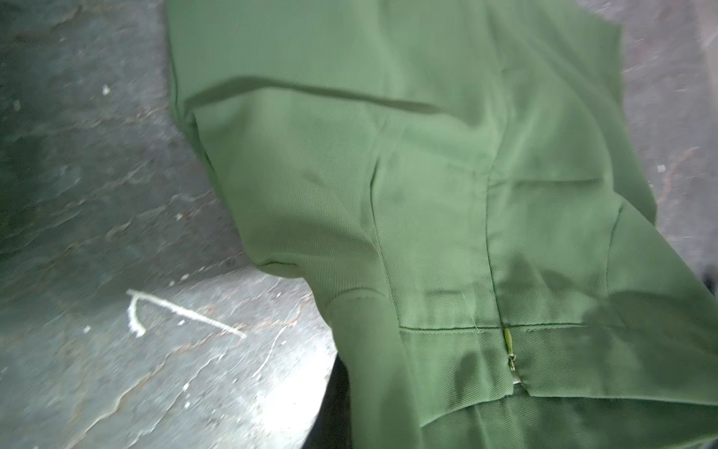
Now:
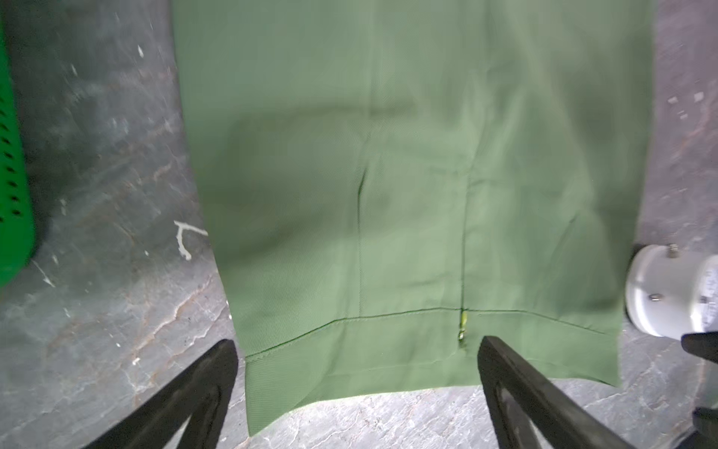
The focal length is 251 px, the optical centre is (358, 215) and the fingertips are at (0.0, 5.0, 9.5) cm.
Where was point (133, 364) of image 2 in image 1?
out of view
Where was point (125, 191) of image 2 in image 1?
[68, 253]
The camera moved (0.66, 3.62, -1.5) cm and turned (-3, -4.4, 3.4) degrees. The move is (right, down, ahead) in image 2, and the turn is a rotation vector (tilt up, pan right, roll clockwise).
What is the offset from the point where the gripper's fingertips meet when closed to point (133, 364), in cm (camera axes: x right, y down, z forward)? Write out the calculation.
Match in image 1: out of view, so can't triangulate
Depth ≈ 16.3 cm
Right of the camera ≈ -14.6 cm
Down from the camera ≈ 9.1 cm
Offset = (right, down, depth) − fingertips = (-14.6, 9.1, 16.3) − (0.0, 5.0, 9.5) = (-14.6, 4.1, 6.8) cm
Between the fingers? no
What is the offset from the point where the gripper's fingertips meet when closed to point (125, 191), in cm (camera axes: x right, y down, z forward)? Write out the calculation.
Match in image 1: (68, 253)
Lens distortion: small
Corrected for the turn = (68, 253) rotated by (3, 4.4, -3.4) degrees = (113, 252)
Disparity in y = 252 − 191 = 61 px
Pixels from centre = 252 − 215 = 37 px
Depth = (focal length × move down − pixels from centre × move ahead) / disparity = (251 × 3.62 − 37 × (-1.5)) / 61 = (908.62 − (-55.5)) / 61 = 964.12 / 61 = 15.8 cm
Right of the camera = (x − centre x) × depth / focal length = (125 − 358) × 15.8 / 251 = -14.7 cm
Down from the camera = (y − centre y) × depth / focal length = (191 − 215) × 15.8 / 251 = -1.5 cm
Offset = (right, down, depth) − fingertips = (-14.7, -1.5, 15.8) − (0.0, 5.0, 9.5) = (-14.7, -6.5, 6.3) cm
Between the fingers? no
